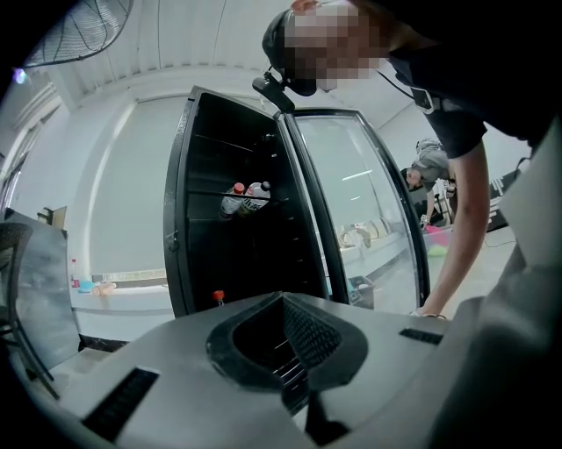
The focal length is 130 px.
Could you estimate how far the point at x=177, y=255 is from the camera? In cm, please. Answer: 17.1
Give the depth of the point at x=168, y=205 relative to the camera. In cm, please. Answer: 17.4
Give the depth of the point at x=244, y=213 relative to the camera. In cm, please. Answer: 33.3
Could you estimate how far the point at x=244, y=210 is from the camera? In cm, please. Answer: 32.4
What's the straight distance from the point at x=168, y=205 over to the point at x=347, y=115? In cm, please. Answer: 73.8
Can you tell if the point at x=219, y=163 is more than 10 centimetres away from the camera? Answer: Yes.
